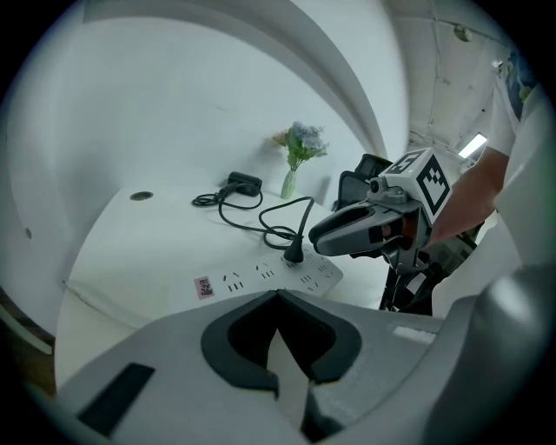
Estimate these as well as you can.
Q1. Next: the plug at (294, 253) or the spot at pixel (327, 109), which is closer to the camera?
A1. plug at (294, 253)

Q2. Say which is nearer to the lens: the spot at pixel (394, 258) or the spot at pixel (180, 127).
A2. spot at pixel (394, 258)

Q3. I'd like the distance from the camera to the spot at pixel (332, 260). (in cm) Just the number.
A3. 27.7

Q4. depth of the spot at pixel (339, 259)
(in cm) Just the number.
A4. 28.8

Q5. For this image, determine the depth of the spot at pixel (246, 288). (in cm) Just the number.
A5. 13.4

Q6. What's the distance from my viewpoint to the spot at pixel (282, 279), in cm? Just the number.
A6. 16.0

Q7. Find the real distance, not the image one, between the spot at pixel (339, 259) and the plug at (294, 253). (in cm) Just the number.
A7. 17.4

